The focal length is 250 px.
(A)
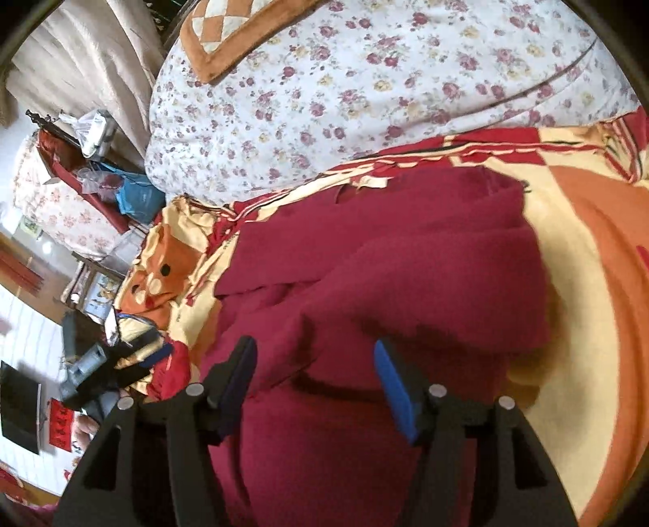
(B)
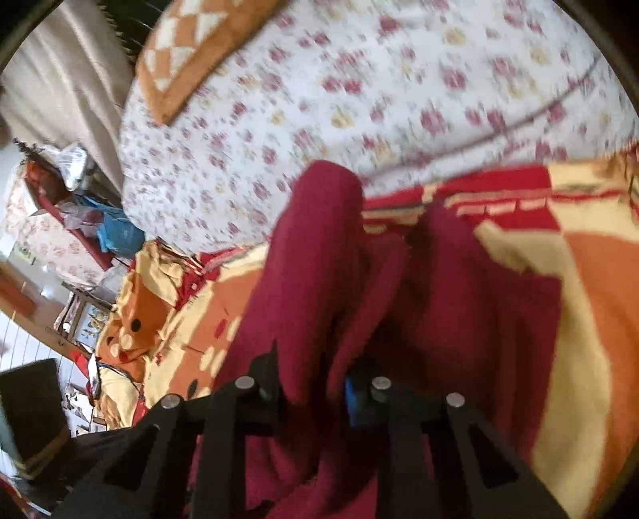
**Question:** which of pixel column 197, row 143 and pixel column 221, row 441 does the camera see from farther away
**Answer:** Pixel column 197, row 143

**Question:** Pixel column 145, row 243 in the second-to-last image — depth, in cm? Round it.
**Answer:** ~67cm

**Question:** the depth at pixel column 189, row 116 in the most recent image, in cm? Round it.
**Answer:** ~36cm

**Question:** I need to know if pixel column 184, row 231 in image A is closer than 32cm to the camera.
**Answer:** No

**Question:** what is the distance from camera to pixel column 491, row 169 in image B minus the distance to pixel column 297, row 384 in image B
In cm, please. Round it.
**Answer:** ~10cm

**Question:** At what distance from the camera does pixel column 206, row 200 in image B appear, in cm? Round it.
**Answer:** ~44cm

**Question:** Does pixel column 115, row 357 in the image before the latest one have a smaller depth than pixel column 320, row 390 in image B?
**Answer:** No

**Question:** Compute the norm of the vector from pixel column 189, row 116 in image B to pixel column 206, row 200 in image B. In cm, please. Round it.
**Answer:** ~18cm

